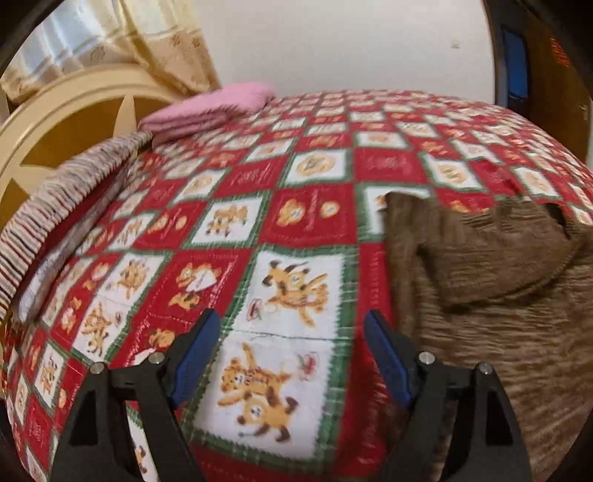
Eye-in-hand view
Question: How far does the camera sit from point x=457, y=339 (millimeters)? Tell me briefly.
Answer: Point x=457, y=339 has a depth from the camera of 95 mm.

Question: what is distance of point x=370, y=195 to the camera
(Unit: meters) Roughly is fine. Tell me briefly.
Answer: From where the picture was taken, point x=370, y=195 is about 0.22 m away.

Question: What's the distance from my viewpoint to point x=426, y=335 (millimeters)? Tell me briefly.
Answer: Point x=426, y=335 has a depth from the camera of 103 mm.

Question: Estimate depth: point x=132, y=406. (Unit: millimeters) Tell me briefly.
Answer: From the lens, point x=132, y=406 is about 108 mm away.

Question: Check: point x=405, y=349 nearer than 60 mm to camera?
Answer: No

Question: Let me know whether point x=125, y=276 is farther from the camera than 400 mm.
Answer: No

